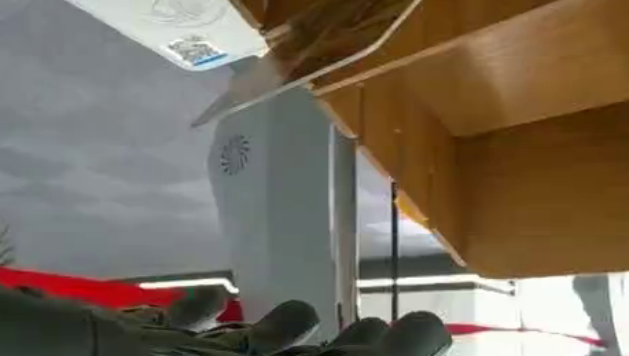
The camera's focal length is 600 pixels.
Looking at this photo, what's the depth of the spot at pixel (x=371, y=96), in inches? ~8.5 in.
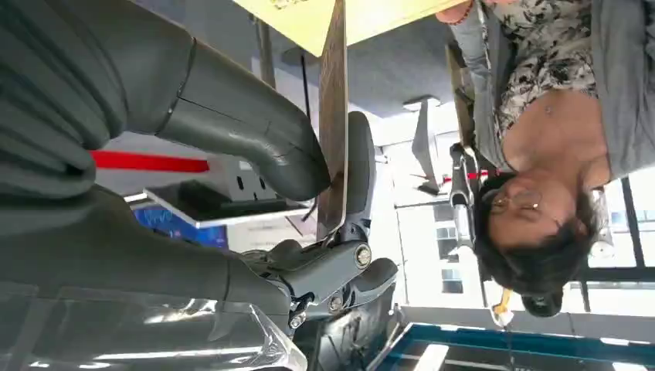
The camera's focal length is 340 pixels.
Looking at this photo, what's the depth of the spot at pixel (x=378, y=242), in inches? ~226.7 in.
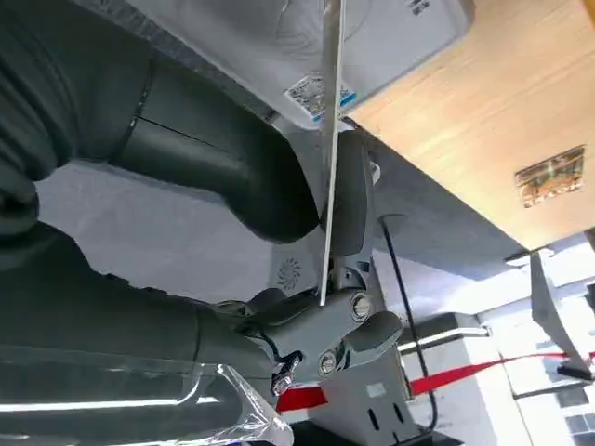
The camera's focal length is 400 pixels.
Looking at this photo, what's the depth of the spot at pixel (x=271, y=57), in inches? ~5.8 in.
